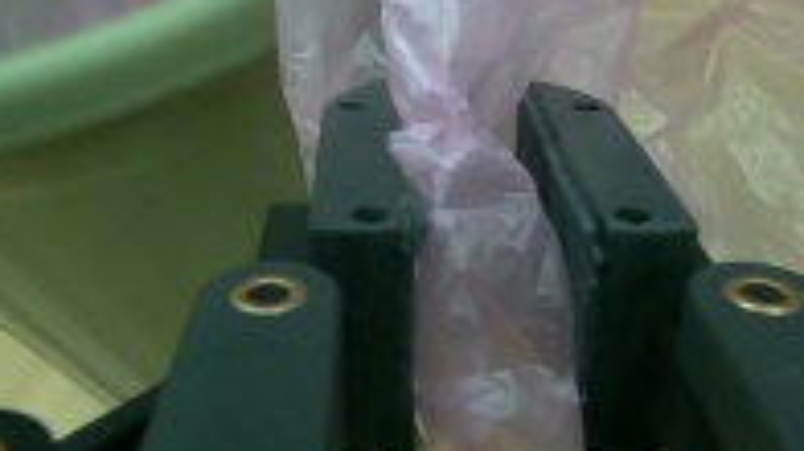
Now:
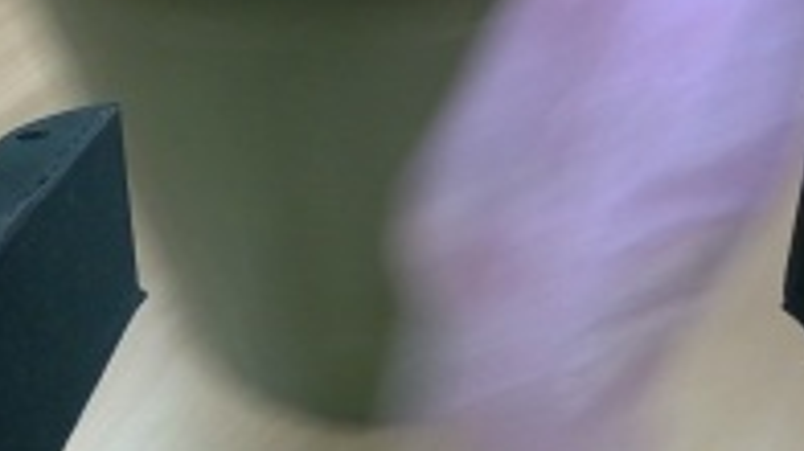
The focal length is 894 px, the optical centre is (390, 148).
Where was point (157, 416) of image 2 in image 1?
out of view
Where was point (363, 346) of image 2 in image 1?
hidden
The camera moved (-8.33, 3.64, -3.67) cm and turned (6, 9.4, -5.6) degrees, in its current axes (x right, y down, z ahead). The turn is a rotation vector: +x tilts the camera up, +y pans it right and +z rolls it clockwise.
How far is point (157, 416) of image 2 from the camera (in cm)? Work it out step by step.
Match in image 1: out of view, so can't triangulate
Depth by eye ≈ 30.2 cm
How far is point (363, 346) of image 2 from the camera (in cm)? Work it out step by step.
Match in image 1: hidden, so can't triangulate
Depth by eye ≈ 25.9 cm
